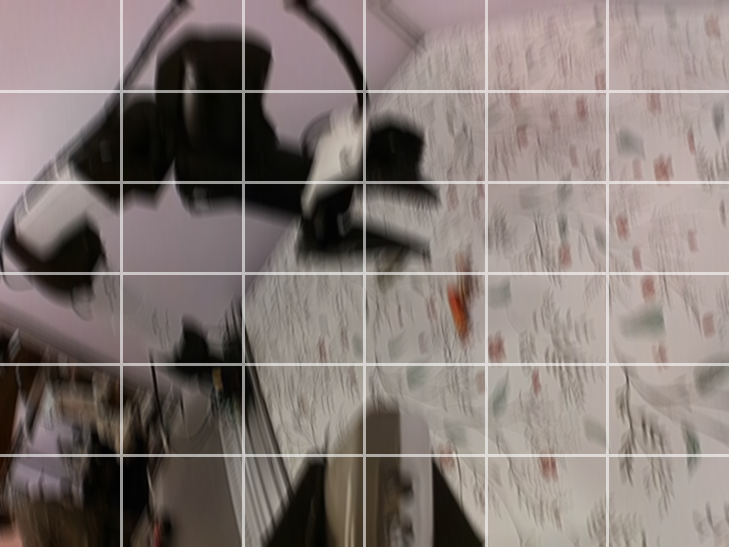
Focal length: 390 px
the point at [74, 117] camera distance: 57 centimeters
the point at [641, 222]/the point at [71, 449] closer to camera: the point at [641, 222]
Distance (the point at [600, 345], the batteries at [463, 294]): 14 centimeters
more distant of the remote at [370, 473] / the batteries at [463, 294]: the batteries
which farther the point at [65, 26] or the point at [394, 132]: the point at [65, 26]
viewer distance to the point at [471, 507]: 24 centimeters
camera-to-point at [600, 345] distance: 23 centimeters
